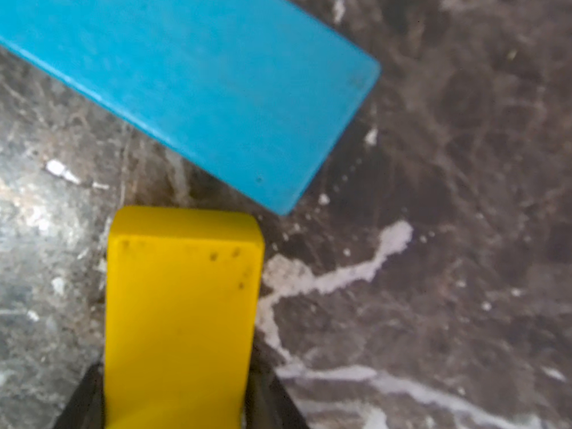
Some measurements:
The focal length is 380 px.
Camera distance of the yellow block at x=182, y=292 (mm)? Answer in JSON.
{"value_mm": 74}

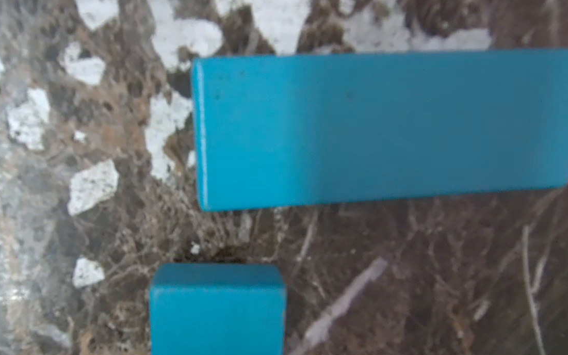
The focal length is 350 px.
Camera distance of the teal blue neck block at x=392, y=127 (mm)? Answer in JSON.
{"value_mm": 83}

